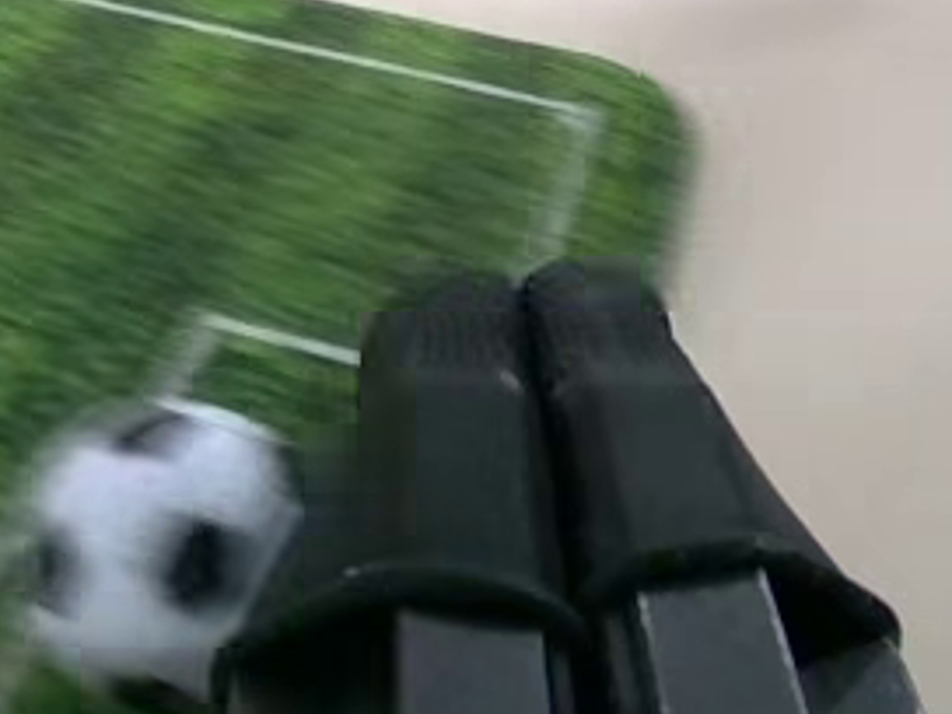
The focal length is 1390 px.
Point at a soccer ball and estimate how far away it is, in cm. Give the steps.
Position in the image: (159, 533)
Opposite edges: (76, 673), (210, 404)
Apparent span = √((210 − 76)² + (673 − 404)²) = 301 px
Real span ≈ 2.1 cm
Distance from the camera = focal length × real span / apparent span = 1390 × 2.1 / 301 = 9.7 cm
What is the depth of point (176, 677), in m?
0.093
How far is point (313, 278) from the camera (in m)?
0.134
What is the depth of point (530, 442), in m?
0.074
